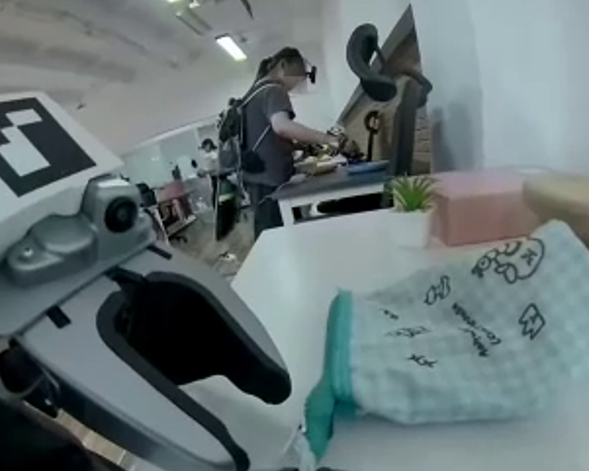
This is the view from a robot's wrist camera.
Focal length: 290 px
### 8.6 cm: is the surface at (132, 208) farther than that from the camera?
yes

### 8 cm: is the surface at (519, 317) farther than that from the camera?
yes

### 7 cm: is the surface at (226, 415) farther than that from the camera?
yes

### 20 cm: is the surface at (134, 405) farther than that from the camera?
no

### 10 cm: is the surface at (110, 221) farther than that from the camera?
yes

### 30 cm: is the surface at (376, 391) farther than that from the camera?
no

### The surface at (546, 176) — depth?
24.0 cm

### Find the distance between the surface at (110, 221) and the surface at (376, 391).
14.9 cm

